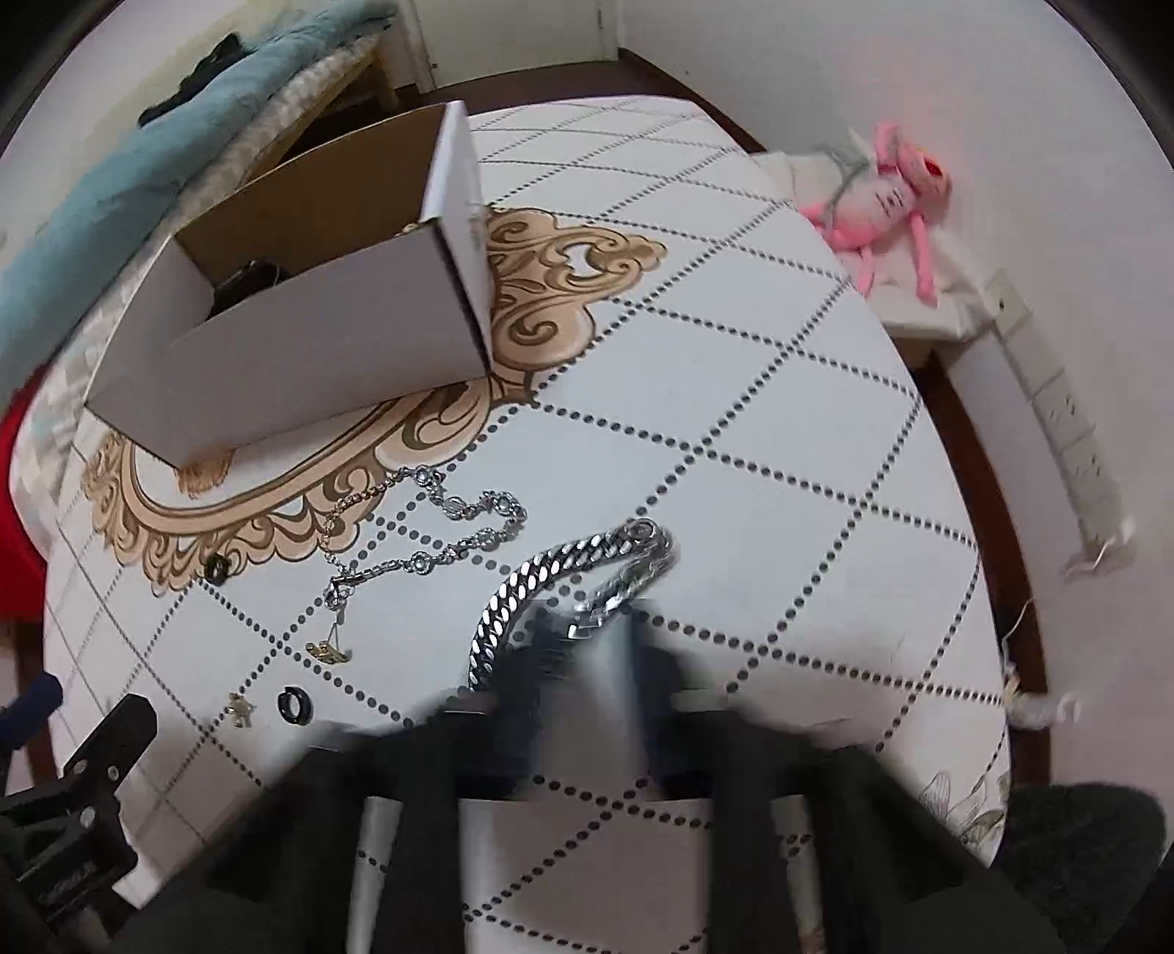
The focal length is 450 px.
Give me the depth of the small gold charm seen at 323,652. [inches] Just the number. 5.0
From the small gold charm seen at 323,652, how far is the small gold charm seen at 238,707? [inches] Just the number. 2.0
